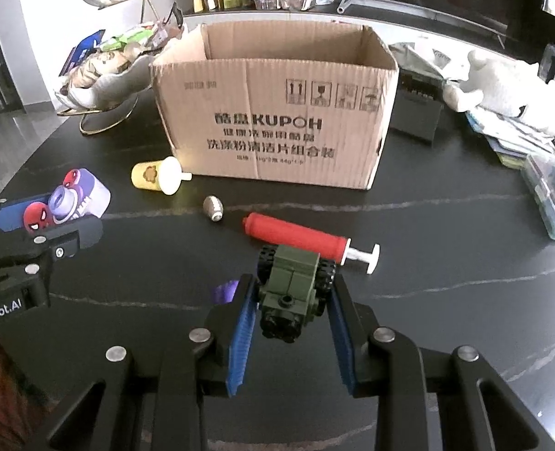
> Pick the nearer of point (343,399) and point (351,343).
point (351,343)
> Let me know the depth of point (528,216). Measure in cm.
roughly 27.3 cm
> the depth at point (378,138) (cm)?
roughly 24.9 cm
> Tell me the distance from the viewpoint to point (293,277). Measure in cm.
roughly 10.1 cm
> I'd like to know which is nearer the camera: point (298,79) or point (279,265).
point (279,265)
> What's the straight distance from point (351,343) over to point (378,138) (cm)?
roughly 22.4 cm
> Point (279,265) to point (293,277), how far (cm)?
roughly 0.7 cm
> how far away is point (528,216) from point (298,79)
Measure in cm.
roughly 35.1 cm
